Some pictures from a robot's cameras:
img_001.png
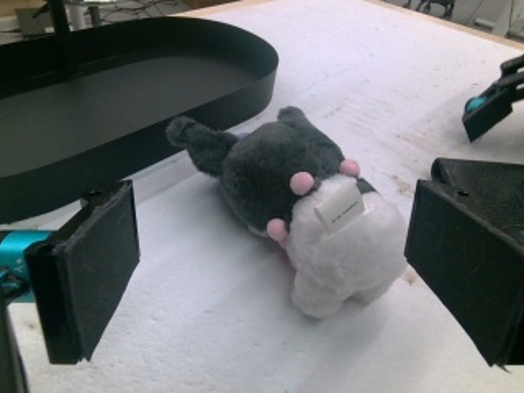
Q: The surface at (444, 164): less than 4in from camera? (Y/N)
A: N
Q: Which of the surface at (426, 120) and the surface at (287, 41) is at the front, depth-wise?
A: the surface at (426, 120)
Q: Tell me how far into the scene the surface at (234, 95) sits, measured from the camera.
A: 9.9in
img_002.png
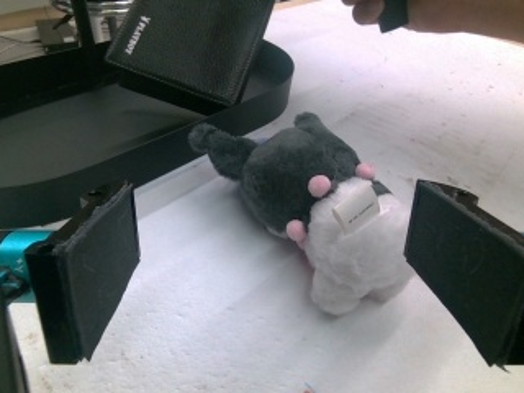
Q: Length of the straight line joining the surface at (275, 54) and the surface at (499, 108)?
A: 8.8in
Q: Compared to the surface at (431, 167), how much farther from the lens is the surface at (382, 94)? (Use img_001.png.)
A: 3.7in
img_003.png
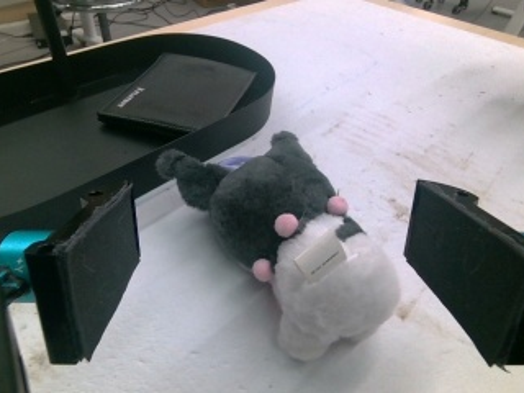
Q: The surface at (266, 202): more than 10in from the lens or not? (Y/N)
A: N
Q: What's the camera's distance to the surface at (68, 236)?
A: 2.7in
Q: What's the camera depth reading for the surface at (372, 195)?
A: 9.7in
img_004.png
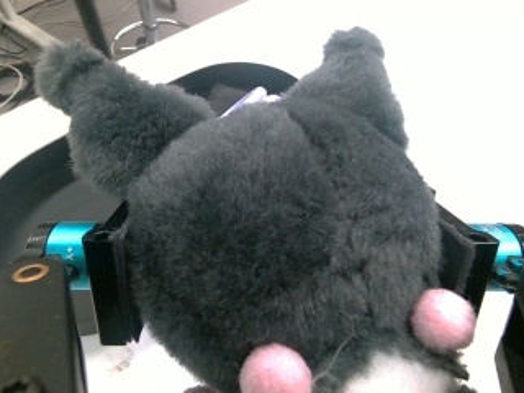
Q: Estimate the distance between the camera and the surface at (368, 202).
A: 2.8in
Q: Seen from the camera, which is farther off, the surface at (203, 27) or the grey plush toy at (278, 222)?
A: the surface at (203, 27)
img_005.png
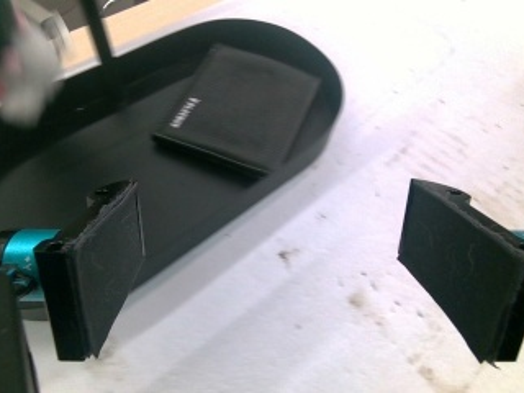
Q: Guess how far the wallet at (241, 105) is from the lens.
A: 10.7in
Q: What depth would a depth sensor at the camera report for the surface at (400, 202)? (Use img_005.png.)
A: 10.2in
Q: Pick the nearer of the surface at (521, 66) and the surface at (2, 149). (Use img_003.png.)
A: the surface at (2, 149)
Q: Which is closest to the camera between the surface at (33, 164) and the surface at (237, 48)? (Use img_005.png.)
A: the surface at (33, 164)
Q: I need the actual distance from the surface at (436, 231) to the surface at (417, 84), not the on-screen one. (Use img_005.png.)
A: 10.9in
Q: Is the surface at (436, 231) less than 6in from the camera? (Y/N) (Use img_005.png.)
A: Y
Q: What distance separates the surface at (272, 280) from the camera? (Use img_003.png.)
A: 6.4in
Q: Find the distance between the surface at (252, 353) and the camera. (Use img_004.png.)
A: 2.5in
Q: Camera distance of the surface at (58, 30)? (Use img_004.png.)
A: 57.4in
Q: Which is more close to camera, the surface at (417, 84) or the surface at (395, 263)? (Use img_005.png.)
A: the surface at (395, 263)
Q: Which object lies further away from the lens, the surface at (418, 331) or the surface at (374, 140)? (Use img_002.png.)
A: the surface at (374, 140)
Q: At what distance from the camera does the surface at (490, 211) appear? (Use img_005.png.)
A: 10.4in
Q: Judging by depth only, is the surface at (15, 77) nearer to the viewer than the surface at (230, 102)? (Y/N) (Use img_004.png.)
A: N
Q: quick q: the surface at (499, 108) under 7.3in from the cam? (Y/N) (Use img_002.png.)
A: N
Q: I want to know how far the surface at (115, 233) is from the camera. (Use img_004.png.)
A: 3.0in
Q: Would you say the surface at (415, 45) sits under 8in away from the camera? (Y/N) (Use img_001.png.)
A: N
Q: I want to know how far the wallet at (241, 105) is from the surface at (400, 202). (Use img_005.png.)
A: 5.4in
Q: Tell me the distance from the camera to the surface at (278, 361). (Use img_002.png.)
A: 5.9in
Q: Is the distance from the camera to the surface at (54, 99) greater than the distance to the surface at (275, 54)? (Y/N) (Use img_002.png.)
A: N
